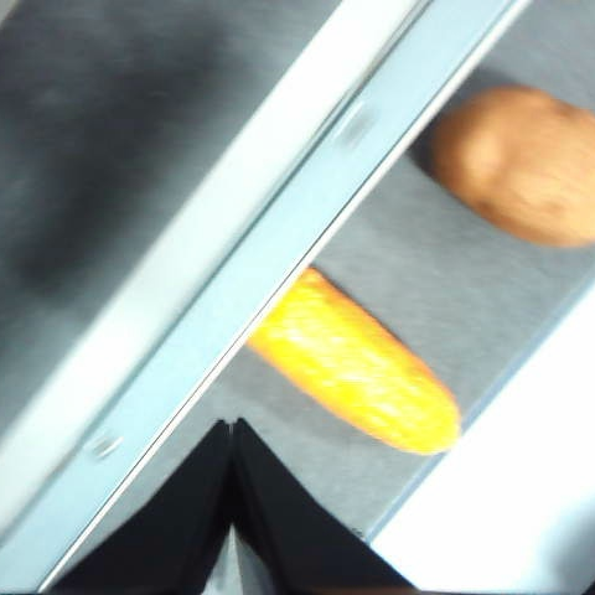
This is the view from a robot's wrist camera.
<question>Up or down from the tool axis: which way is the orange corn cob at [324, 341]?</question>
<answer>down</answer>
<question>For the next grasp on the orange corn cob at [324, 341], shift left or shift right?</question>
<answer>right</answer>
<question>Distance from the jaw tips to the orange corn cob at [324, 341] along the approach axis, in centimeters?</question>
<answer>11.1 centimeters</answer>
